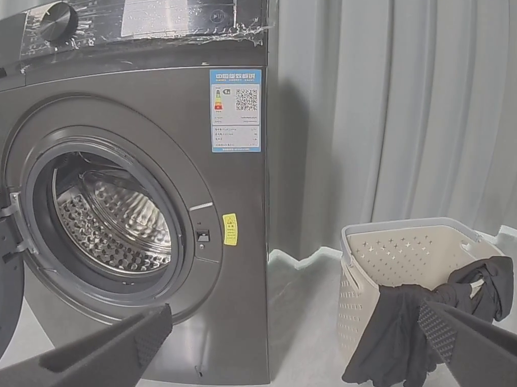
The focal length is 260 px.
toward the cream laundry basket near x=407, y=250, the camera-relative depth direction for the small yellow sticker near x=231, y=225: farther
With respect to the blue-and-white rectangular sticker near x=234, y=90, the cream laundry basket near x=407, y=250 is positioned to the right in the frame.
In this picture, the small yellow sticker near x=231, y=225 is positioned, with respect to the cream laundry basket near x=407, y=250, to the left.
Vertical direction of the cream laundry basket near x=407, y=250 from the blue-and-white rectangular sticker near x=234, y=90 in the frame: down
